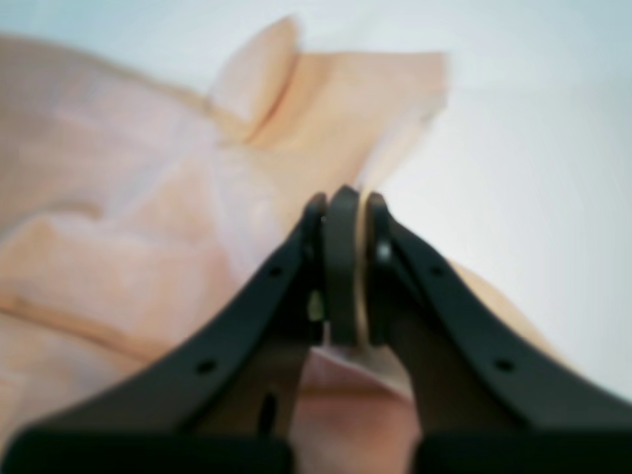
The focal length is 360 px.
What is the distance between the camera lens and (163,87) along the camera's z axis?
25.0cm

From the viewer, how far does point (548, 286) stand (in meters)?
0.213

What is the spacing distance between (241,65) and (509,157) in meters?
0.187

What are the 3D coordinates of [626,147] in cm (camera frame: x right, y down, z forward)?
(21.0, -6.1, 22.0)

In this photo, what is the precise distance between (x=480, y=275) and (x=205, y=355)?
0.644 feet

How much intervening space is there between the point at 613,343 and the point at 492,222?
10.8 centimetres

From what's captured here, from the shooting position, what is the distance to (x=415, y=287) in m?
0.081

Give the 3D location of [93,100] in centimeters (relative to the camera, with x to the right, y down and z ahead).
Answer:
(-14.4, -8.9, 25.2)

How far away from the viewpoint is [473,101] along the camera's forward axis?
23.2cm

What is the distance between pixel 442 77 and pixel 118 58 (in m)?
0.217

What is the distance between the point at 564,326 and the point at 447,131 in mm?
145

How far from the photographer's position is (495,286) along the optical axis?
0.215 m

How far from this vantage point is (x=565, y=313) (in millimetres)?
210

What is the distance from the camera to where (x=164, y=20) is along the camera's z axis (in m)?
0.255

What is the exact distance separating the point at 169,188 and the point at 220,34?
0.112 metres

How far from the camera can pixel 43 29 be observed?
262 mm

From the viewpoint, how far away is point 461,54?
23.6 cm

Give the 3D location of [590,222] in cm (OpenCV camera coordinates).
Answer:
(18.0, -0.9, 21.6)
